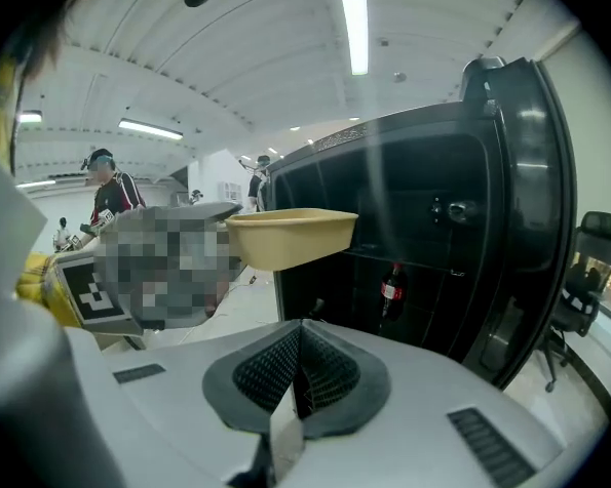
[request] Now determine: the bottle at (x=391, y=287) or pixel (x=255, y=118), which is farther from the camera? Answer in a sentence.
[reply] Of the bottle at (x=391, y=287) and pixel (x=255, y=118), the one sitting further away is pixel (x=255, y=118).
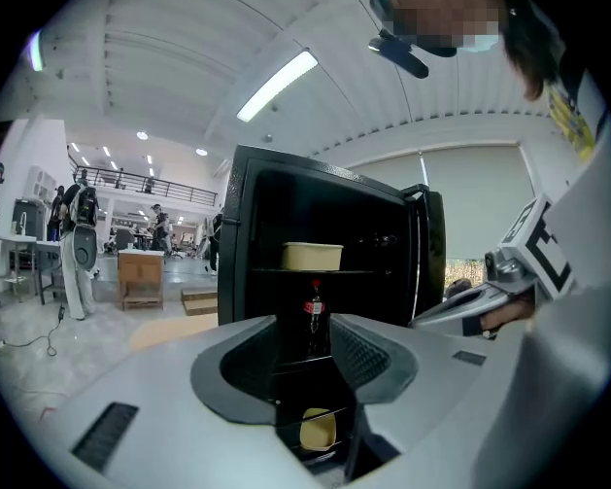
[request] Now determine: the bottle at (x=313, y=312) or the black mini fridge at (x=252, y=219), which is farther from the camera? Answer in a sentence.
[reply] Of the bottle at (x=313, y=312) and the black mini fridge at (x=252, y=219), the one sitting further away is the bottle.
